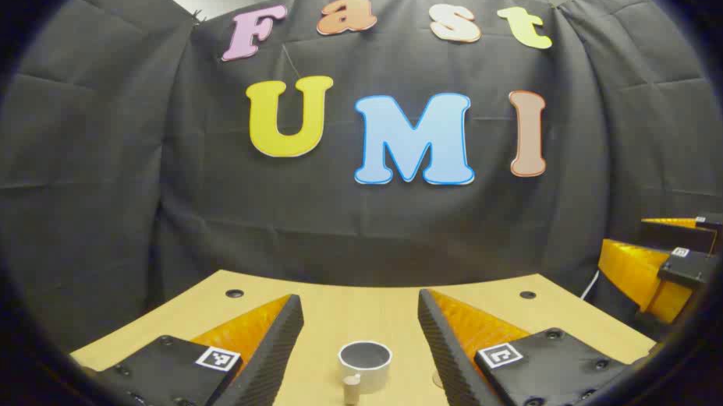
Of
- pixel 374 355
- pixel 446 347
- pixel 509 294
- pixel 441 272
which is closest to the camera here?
pixel 446 347

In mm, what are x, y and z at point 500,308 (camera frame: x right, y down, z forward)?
(393, 354, 574)

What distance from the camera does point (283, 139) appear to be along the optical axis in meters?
0.766

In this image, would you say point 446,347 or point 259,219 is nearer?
point 446,347

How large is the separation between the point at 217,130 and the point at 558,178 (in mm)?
1240

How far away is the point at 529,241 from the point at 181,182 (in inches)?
52.20

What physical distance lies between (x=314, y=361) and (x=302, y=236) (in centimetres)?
48.3

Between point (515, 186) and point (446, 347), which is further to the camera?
point (515, 186)

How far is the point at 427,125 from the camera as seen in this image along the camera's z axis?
0.752 meters

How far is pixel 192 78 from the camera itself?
0.740 metres

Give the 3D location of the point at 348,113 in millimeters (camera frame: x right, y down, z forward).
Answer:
(-43, -329, 761)

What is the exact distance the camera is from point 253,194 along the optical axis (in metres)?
0.788

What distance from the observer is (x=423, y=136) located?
0.757 m

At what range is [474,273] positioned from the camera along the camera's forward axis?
804 mm

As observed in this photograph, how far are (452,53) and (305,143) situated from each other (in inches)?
26.18

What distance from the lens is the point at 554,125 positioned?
652 millimetres

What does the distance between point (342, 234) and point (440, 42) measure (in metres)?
0.873

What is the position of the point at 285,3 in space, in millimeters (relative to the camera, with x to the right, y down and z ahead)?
(-334, -975, 708)

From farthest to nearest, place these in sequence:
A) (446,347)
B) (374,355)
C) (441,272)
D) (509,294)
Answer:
(441,272), (509,294), (374,355), (446,347)

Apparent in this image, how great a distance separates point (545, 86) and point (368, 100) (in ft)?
2.229

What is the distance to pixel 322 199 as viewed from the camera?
2.595 feet

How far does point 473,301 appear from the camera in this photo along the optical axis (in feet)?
2.115
